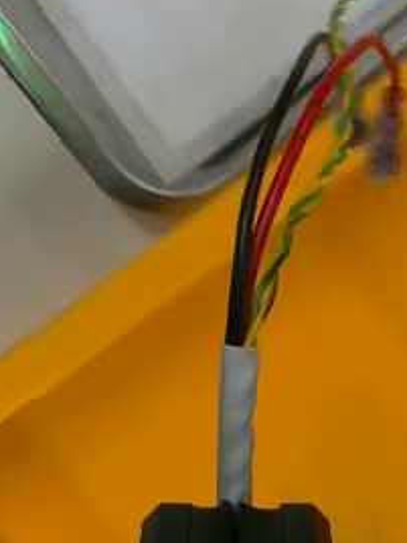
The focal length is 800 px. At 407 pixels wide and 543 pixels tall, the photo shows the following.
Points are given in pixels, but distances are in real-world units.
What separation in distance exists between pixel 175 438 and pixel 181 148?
11.7 cm

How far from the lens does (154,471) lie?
1.113 ft

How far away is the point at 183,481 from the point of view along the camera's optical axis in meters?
0.339

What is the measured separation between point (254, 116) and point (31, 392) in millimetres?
121

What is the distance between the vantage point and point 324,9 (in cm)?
27.5

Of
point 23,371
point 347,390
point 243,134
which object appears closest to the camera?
point 23,371

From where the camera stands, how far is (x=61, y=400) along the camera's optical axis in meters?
0.336

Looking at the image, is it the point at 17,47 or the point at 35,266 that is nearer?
the point at 17,47

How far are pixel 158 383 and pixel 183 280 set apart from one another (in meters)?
0.089

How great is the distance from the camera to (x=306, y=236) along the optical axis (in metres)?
0.303

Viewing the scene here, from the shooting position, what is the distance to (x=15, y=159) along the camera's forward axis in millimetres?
313

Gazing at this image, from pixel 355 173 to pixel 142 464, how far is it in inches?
5.74

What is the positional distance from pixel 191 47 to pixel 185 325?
0.352 feet

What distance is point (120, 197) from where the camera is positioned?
280 millimetres

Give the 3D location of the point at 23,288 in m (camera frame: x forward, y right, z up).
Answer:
(0.328, -0.072, -0.006)

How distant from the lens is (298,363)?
31.9 cm

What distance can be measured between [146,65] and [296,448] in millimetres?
161

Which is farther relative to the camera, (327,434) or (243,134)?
(327,434)

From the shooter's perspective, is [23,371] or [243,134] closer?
[23,371]

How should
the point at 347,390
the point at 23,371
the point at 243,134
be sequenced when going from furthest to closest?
the point at 347,390
the point at 243,134
the point at 23,371

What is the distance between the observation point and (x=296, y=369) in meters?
0.320

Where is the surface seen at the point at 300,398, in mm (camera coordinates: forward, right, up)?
(323, 38, -48)

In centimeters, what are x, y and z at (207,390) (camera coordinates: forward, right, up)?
(32.6, 0.2, -4.5)
